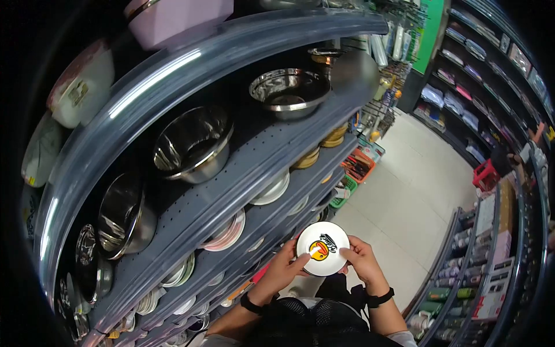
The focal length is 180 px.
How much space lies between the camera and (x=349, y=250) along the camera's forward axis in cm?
38.5

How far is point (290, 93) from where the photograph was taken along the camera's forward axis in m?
0.42

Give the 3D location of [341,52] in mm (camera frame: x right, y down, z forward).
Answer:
(155, -400, 434)

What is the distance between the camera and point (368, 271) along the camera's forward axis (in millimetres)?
327

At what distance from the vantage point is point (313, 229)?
1.353 feet

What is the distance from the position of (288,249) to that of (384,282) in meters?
0.24

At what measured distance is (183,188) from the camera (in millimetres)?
319

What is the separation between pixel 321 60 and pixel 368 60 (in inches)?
8.13

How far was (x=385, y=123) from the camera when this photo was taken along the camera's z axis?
132.3 centimetres

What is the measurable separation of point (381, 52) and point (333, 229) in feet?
2.20

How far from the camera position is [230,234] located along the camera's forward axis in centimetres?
44.2

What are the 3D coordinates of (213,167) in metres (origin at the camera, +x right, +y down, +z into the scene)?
(-0.152, -0.026, 0.320)

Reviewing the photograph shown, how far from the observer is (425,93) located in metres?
1.96

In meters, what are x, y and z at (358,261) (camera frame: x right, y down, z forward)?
(0.145, 0.175, 0.338)

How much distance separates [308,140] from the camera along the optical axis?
392mm
